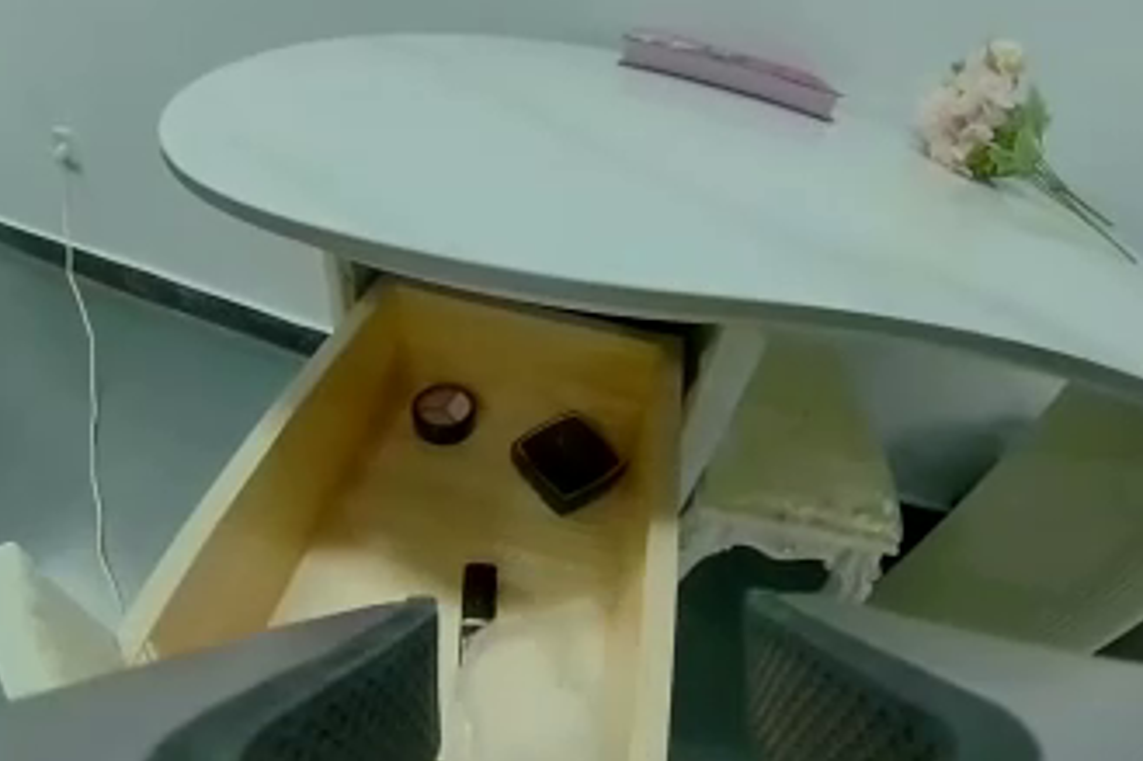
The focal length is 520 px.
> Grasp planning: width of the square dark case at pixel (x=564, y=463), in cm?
Around 6.9 centimetres
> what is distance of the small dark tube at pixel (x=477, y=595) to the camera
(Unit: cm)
Around 29.1 centimetres
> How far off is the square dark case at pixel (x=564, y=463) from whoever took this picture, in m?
Around 0.366 metres
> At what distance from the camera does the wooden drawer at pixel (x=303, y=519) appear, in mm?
Around 284 millimetres
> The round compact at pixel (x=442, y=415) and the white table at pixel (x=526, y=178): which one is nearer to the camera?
The white table
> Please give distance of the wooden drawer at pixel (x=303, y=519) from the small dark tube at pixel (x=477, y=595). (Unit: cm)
Around 11.5 centimetres
